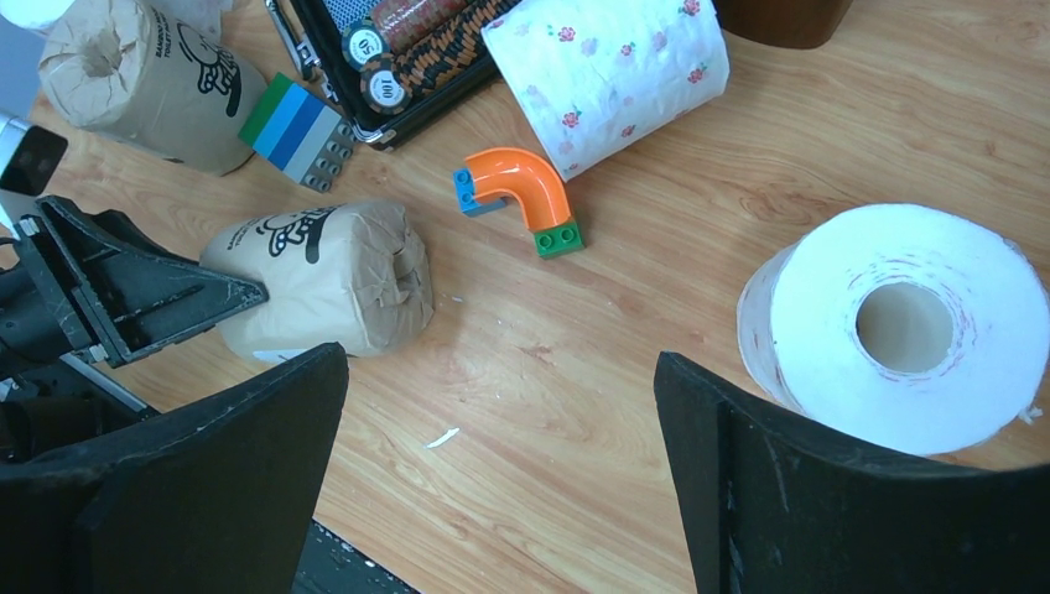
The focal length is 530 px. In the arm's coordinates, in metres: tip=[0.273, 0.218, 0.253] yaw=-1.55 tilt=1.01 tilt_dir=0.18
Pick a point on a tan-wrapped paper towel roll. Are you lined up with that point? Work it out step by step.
Tan-wrapped paper towel roll: pixel (144, 83)
Going straight down, the gripper lands at: (597, 356)
Gap right in the image ≈ -0.289 m
Gap up in the image ≈ 0.186 m
Image right, in the arm's axes = (cos(yaw), sin(yaw)) = (cos(-1.55), sin(-1.55)) = (0.021, -1.000)
Image up, in the arm's axes = (-sin(yaw), cos(yaw)) = (1.000, 0.021)
Move = gap right × image right + gap up × image up = -0.289 × (0.021, -1.000) + 0.186 × (1.000, 0.021) = (0.180, 0.293) m
New position = tip + move = (0.273, 0.218) + (0.180, 0.293) = (0.453, 0.511) m
Distance to move = √(0.180² + 0.293²) = 0.344 m
Lined up (within 0.02 m)? 0.344 ≥ 0.02, so no
